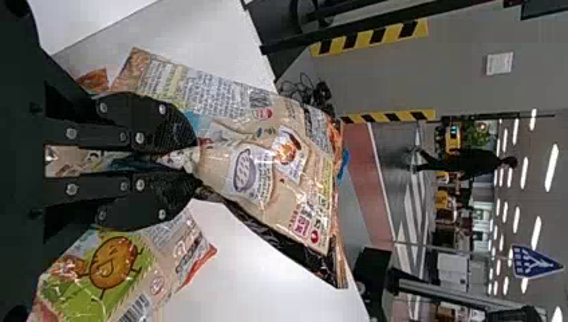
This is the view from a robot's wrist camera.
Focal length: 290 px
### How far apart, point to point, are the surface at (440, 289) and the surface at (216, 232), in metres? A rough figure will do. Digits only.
3.0

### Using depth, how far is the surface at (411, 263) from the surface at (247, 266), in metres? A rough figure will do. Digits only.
6.9

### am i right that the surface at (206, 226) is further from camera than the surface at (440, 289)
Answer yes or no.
No

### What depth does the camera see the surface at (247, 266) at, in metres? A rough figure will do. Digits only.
0.5

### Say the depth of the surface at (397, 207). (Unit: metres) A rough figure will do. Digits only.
4.9

